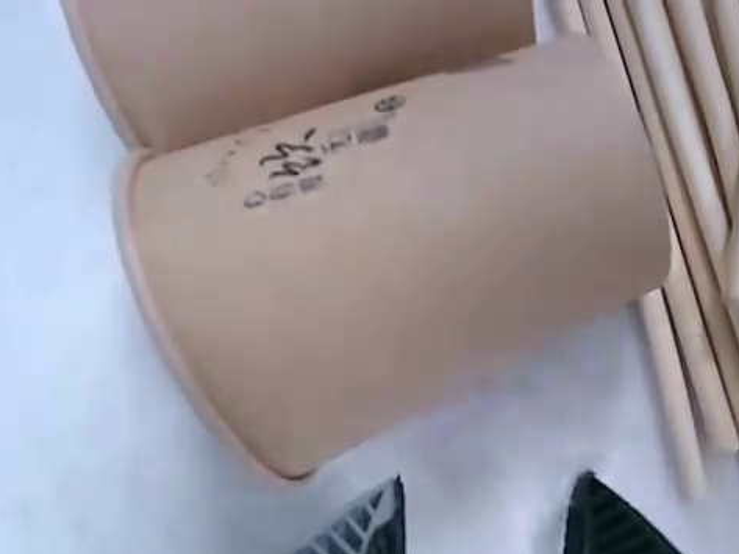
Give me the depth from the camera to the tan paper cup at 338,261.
10.6 centimetres

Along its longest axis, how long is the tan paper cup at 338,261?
8.0 centimetres

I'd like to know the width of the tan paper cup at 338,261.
5.2 centimetres

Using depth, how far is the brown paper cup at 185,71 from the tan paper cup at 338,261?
4.9 centimetres

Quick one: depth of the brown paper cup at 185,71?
12.4 centimetres

